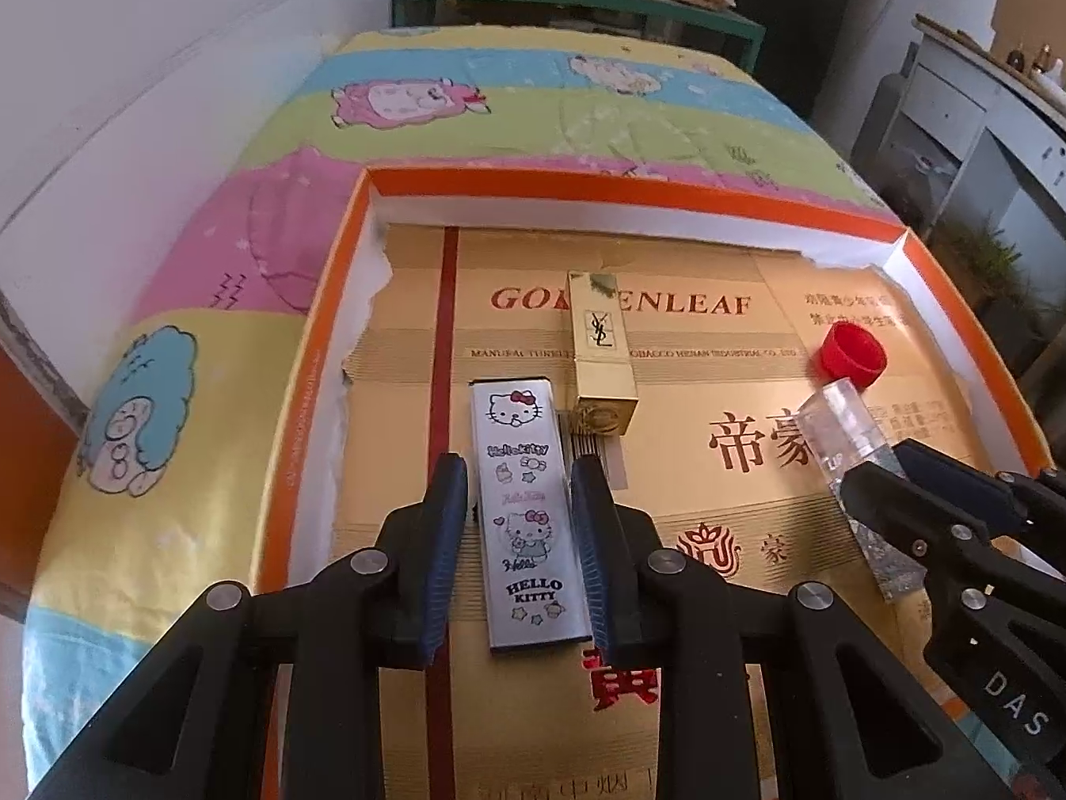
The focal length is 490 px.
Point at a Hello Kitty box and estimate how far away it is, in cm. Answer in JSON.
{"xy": [528, 512], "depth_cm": 12.0}
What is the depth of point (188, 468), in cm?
12.8
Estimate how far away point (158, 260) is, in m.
0.195
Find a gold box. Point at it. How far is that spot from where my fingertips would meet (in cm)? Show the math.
Where the fingertips would meet: pixel (521, 469), depth ≈ 13.1 cm
Gold box: pixel (601, 374), depth ≈ 14.2 cm
Ahead = object depth - fingertip depth = 14.2 - 13.1 = 1.1 cm
Right of the fingertips ≈ 2.3 cm
Down from the fingertips ≈ -2.5 cm
Straight-line distance = sqrt(ahead^2 + right^2 + down^2) = sqrt(1.1^2 + 2.3^2 + (-2.5)^2) = 3.6 cm
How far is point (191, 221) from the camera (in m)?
0.219
